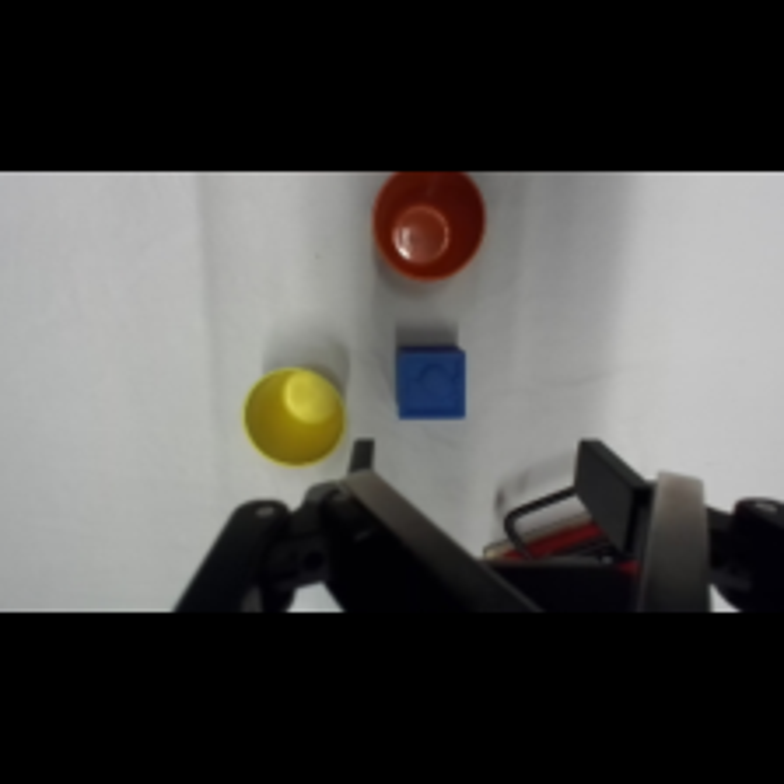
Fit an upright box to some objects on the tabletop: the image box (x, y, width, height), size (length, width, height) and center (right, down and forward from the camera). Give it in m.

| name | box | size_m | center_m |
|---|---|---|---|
| yellow cup | [245, 368, 101, 101] | [0.080, 0.066, 0.070] | [-0.080, 0.021, 0.376] |

